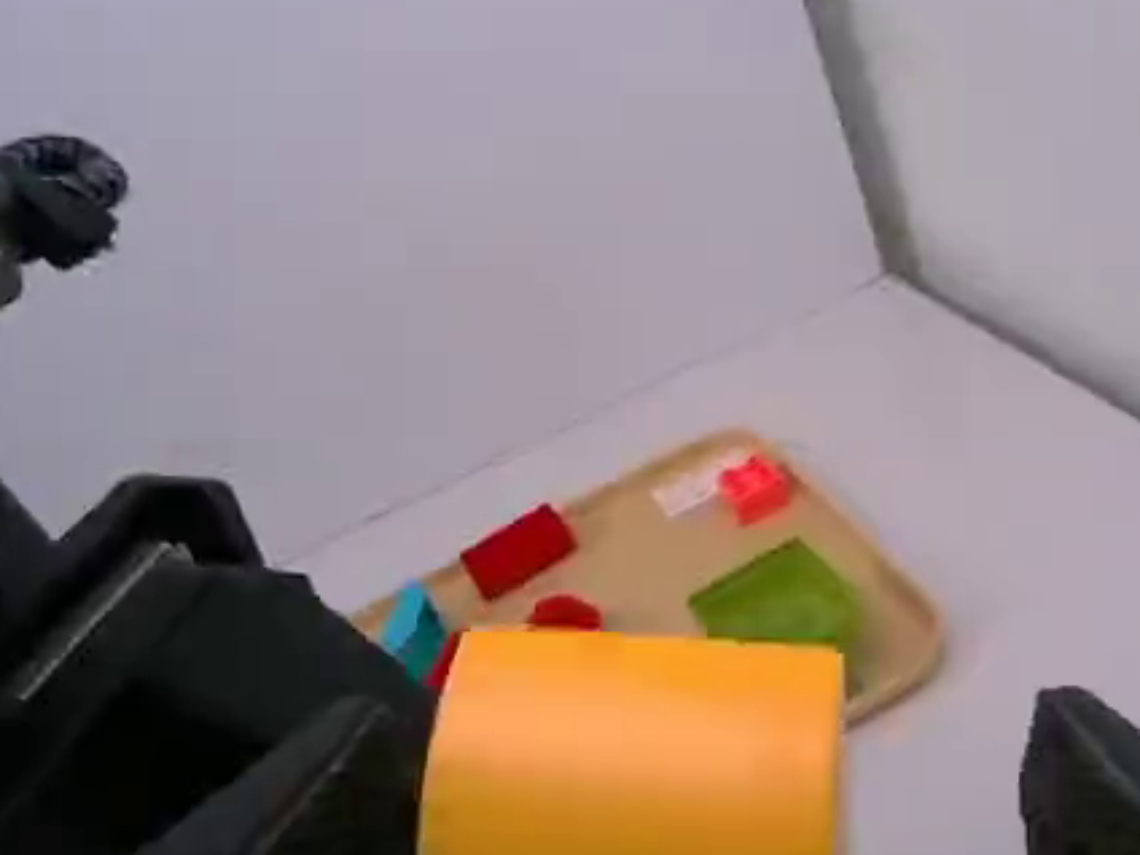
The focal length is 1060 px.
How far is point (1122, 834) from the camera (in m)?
0.073
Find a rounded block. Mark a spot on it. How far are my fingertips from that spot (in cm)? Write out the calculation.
Where the fingertips would meet: pixel (718, 751), depth ≈ 9.5 cm
Rounded block: pixel (633, 810), depth ≈ 7.8 cm
Ahead = object depth - fingertip depth = 7.8 - 9.5 = -1.7 cm
Right of the fingertips ≈ -0.6 cm
Down from the fingertips ≈ -0.2 cm
Distance = sqrt(ahead^2 + right^2 + down^2) = sqrt((-1.7)^2 + (-0.6)^2 + (-0.2)^2) = 1.8 cm
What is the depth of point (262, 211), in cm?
69.2
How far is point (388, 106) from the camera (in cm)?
69.5
